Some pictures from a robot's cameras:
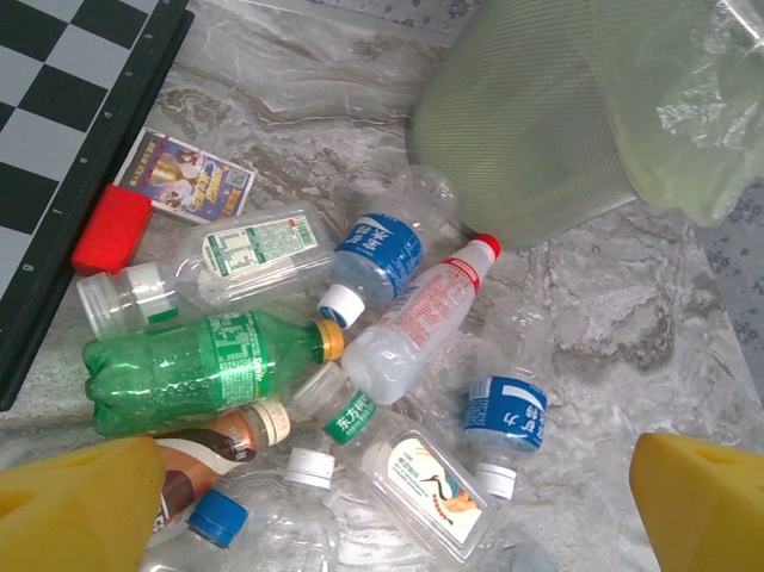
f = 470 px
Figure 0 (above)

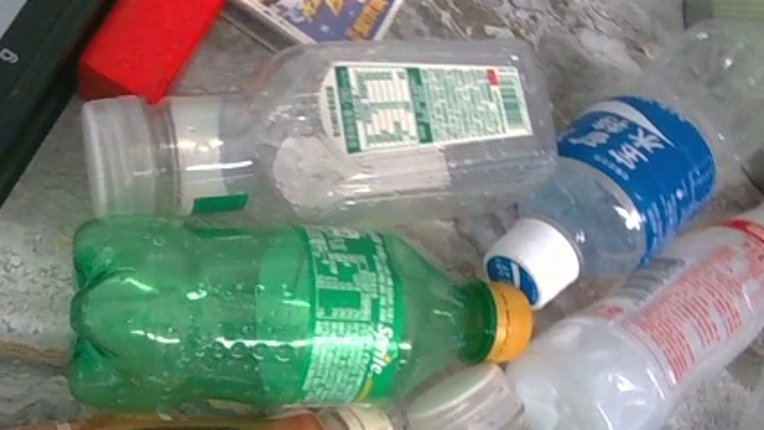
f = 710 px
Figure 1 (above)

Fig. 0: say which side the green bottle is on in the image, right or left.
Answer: left
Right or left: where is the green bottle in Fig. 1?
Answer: left
